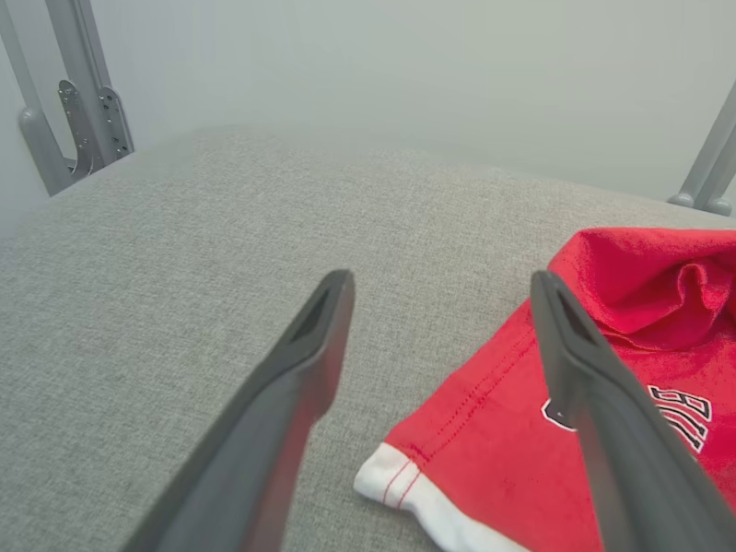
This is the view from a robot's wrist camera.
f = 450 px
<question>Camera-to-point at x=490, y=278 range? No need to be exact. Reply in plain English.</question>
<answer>25 cm, roughly.</answer>
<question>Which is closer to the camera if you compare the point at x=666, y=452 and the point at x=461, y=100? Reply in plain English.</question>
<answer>The point at x=666, y=452, by the look of it.</answer>
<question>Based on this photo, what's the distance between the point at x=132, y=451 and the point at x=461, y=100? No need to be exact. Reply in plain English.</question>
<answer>Estimated: 58 cm.</answer>
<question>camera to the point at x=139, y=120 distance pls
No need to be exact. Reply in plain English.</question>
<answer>About 76 cm.</answer>
